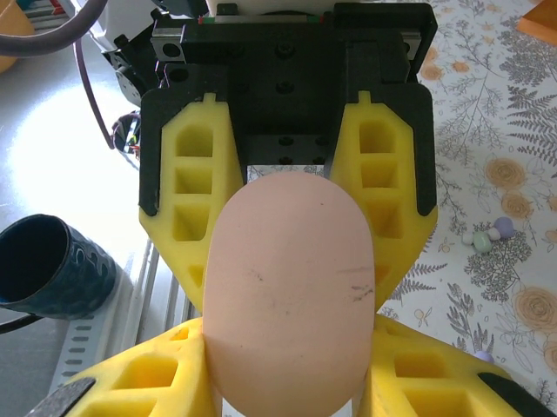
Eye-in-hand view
**Question:** Along the viewing direction, how far away is the case at [291, 287] in inches? Format: JSON
**Answer:** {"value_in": 3.0}

**Question:** Along the viewing direction, how far away is the spot at pixel [312, 294] in inches? Format: JSON
**Answer:** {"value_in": 3.0}

**Question:** Along the viewing direction, how far away is the spot at pixel [509, 313] in inches? Format: JSON
**Answer:** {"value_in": 12.0}

**Question:** Along the viewing direction, how far away is the spot at pixel [300, 395] in inches? Format: JSON
**Answer:** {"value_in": 2.9}

**Question:** Along the viewing direction, how far away is the spot at pixel [282, 333] in inches? Format: JSON
**Answer:** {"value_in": 3.0}

**Question:** Along the viewing direction, how far away is the spot at pixel [43, 110] in inches? Format: JSON
**Answer:** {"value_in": 21.7}

**Question:** Which one is closer to the lens, the spot at pixel [206, 77] or the spot at pixel [163, 337], in this image? Format: JSON
**Answer:** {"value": "spot at pixel [163, 337]"}

**Question:** What distance is there between the spot at pixel [206, 77] and the case at [291, 287] in inches? Format: JSON
**Answer:** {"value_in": 2.6}

